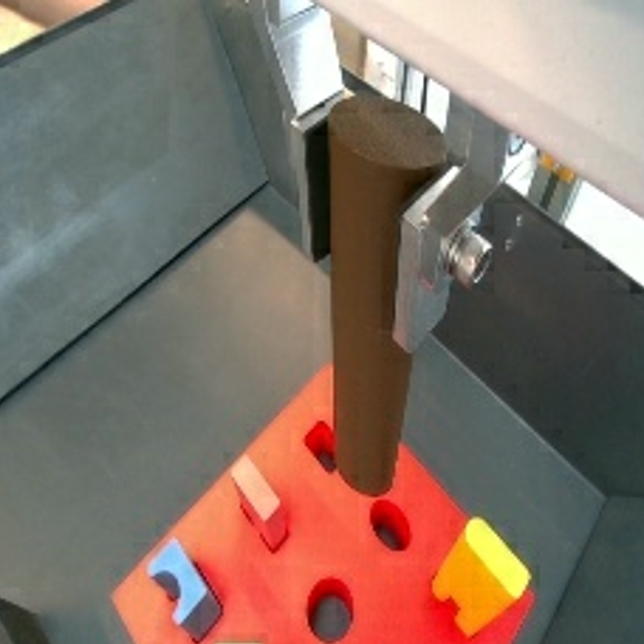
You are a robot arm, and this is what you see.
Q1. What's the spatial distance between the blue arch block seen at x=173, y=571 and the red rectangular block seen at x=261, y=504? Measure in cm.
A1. Going straight from the blue arch block seen at x=173, y=571 to the red rectangular block seen at x=261, y=504 covers 6.5 cm.

